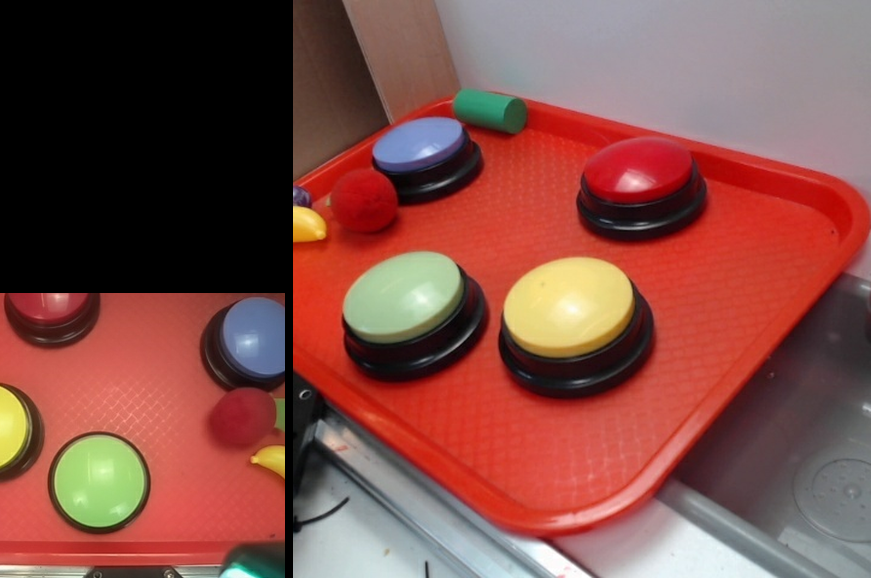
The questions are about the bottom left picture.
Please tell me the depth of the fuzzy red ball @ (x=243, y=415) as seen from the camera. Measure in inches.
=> 10 in
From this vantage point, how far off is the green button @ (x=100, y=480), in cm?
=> 25 cm
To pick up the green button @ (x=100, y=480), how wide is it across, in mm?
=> 80 mm
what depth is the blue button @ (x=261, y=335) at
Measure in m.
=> 0.26 m
